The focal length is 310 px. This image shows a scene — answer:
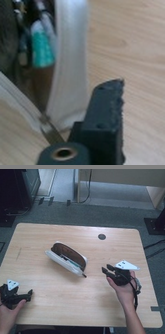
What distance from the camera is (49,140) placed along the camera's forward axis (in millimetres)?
218

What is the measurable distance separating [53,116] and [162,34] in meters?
0.139

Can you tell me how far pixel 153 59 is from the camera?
268mm

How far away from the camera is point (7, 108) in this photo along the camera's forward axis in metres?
0.264

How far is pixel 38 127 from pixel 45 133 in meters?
0.012

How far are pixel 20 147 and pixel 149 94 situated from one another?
10.6 cm

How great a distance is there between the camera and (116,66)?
0.271 meters

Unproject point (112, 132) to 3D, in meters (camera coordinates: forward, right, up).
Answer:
(0.076, 0.008, -0.012)

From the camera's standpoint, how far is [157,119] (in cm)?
22.3

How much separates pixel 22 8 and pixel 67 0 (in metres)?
0.117

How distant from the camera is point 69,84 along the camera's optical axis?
0.201m

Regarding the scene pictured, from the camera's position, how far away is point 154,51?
0.275 metres

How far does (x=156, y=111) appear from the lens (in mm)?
228

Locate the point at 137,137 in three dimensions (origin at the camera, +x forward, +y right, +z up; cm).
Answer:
(21.6, 4.0, -4.0)

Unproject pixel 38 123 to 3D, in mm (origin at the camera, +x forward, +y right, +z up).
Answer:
(223, -30, -29)

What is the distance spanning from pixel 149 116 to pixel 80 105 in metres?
0.053

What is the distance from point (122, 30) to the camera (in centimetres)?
30.4
